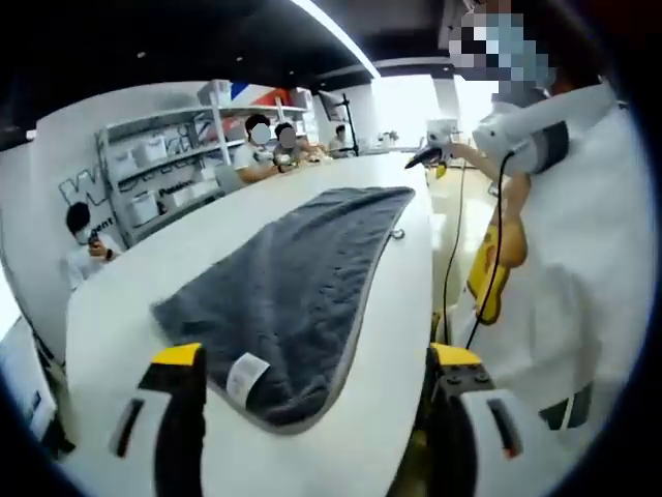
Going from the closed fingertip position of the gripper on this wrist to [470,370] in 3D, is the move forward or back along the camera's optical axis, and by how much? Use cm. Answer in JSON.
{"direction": "back", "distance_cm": 5.5}

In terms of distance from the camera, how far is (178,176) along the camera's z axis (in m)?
2.381

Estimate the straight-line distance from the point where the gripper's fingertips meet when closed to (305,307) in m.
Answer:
0.129

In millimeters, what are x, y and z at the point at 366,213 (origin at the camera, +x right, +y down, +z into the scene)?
(95, -78, 488)

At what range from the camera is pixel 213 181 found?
240.9 centimetres

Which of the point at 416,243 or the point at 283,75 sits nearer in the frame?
the point at 416,243

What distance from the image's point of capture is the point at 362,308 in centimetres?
24.3

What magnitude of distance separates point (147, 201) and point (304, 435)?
92.44 inches

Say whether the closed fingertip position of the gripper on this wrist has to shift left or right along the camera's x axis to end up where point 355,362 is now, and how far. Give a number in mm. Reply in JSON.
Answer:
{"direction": "right", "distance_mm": 30}

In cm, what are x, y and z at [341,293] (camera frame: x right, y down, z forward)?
(2.1, 5.6, 26.6)

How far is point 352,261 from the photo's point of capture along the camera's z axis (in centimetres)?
32.9

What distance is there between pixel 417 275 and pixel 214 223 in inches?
27.33

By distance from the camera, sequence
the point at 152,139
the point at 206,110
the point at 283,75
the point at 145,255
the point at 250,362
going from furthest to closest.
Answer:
the point at 283,75 > the point at 206,110 > the point at 152,139 > the point at 145,255 > the point at 250,362

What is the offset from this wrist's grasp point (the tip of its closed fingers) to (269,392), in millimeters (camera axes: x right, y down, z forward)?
(-46, 76, 31)

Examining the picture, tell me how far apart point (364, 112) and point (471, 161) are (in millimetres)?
5800

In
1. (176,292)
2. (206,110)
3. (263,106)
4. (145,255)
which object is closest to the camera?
(176,292)

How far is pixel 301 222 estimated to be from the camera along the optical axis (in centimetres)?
49.4

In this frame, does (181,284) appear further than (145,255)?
No

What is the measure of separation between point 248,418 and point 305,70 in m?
5.633

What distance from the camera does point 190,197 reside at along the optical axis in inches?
83.81

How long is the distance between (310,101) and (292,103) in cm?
46.2

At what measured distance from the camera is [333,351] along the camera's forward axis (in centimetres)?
19.3

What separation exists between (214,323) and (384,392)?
0.709 feet

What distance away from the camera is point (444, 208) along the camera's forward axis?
2629 millimetres

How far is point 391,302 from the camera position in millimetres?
241

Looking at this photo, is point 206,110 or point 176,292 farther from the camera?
point 206,110

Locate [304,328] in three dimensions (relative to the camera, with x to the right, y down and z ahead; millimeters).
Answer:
(-22, 86, 222)
